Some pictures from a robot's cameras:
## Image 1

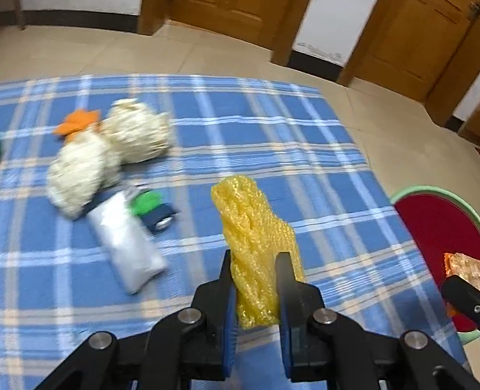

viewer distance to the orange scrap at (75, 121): 26.4 cm
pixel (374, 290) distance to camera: 23.8 cm
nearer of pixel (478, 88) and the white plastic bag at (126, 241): the white plastic bag at (126, 241)
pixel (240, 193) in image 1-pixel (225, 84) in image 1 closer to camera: pixel (240, 193) in image 1
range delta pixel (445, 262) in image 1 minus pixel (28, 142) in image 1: -7.7 cm
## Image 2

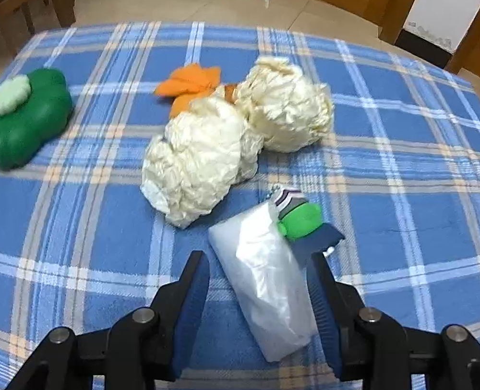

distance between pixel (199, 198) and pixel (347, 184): 10.1 cm
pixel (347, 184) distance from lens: 18.5 cm
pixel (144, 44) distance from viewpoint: 24.9 cm
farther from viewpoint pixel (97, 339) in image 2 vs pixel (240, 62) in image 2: pixel (240, 62) in image 2
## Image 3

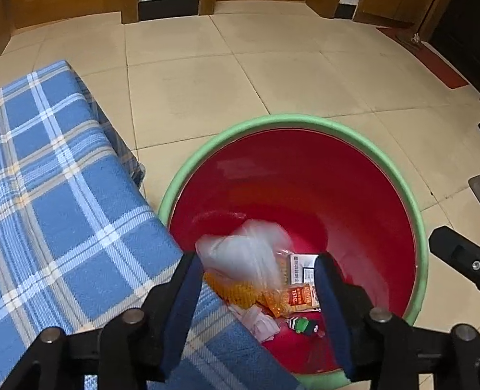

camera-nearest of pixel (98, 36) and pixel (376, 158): pixel (376, 158)
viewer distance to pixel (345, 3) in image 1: 134.4 cm
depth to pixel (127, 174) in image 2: 17.7 cm
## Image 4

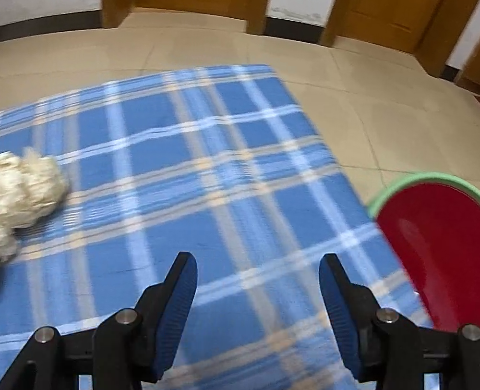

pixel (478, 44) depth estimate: 138.2 cm
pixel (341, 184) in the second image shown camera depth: 18.4 cm
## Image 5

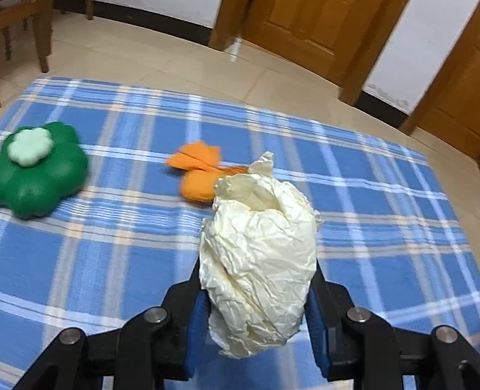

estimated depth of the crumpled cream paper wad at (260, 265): 8.8 cm
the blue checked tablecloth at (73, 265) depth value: 17.7 cm
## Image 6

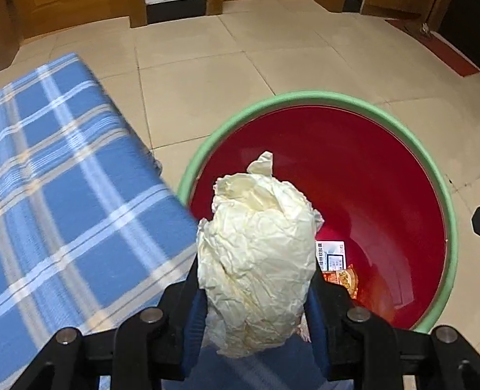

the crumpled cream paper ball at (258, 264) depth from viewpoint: 8.7 cm
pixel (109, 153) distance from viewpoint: 19.8 cm
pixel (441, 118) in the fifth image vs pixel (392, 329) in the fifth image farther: pixel (441, 118) in the fifth image
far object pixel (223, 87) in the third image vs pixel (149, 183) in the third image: pixel (223, 87) in the third image
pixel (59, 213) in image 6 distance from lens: 16.9 cm
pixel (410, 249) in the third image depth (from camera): 24.6 cm
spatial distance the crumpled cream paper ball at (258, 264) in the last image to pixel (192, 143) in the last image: 89.8 cm
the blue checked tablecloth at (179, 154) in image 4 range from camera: 25.1 cm
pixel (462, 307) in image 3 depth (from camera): 72.7 cm
